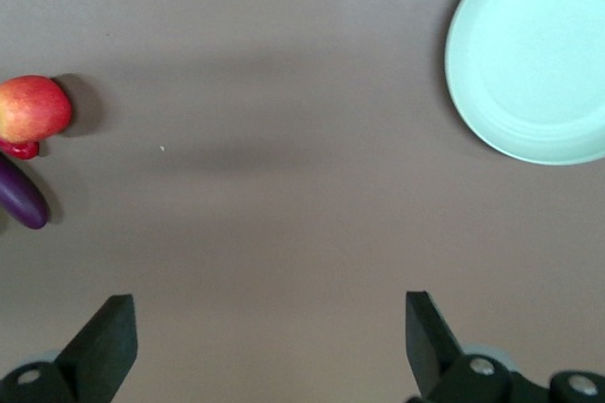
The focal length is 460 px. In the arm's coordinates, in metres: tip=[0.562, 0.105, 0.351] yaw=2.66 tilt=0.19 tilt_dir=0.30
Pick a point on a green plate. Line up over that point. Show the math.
Green plate: at (565, 44)
Where the gripper would land: (331, 110)
Gap right in the picture ≈ 0.232 m
Gap up in the picture ≈ 0.069 m
Picture right, in the arm's axes = (cos(yaw), sin(yaw)) = (cos(2.66), sin(2.66)) = (-0.886, 0.463)
Picture up, in the arm's axes = (-sin(yaw), cos(yaw)) = (-0.463, -0.886)
Move = gap right · picture right + gap up · picture up = 0.232 · (-0.886, 0.463) + 0.069 · (-0.463, -0.886) = (-0.237, 0.046) m
Goal = tip + move = (0.562, 0.105) + (-0.237, 0.046) = (0.325, 0.151) m
Length of the move = √((-0.237)² + 0.046²) = 0.241 m
Lined up already (within 0.02 m)? 0.241 ≥ 0.02, so no
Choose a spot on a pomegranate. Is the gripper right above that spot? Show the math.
Pomegranate: at (27, 109)
Where the gripper would land: (331, 110)
Gap right in the picture ≈ -0.306 m
Gap up in the picture ≈ 0.011 m
Picture right, in the arm's axes = (cos(yaw), sin(yaw)) = (cos(2.66), sin(2.66)) = (-0.886, 0.463)
Picture up, in the arm's axes = (-sin(yaw), cos(yaw)) = (-0.463, -0.886)
Move = gap right · picture right + gap up · picture up = -0.306 · (-0.886, 0.463) + 0.011 · (-0.463, -0.886) = (0.266, -0.151) m
Goal = tip + move = (0.562, 0.105) + (0.266, -0.151) = (0.828, -0.046) m
Length of the move = √(0.266² + (-0.151)²) = 0.306 m
Lined up (within 0.02 m)? 0.306 ≥ 0.02, so no
